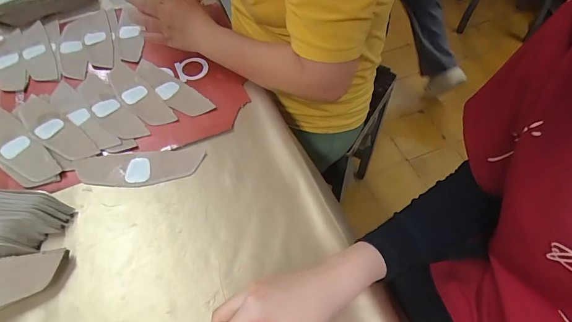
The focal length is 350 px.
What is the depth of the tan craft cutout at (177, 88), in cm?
58.4
